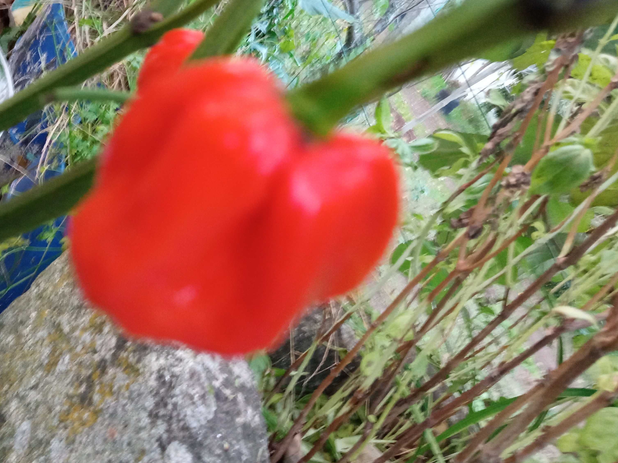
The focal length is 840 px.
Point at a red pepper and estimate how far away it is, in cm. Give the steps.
Position in the image: (226, 212)
Edge pixels: (72, 240), (395, 179)
Apparent size = √((395 − 72)² + (240 − 179)²) = 329 px
True size ≈ 4.3 cm
Distance from the camera = focal length × true size ÷ apparent size = 840 × 4.3 ÷ 329 = 11.0 cm
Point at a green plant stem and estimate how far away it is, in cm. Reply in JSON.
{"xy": [79, 71], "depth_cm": 15.7}
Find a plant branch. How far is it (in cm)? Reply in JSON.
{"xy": [8, 219], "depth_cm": 14.0}
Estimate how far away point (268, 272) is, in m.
0.110
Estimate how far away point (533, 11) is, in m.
0.108
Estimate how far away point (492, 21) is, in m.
0.108
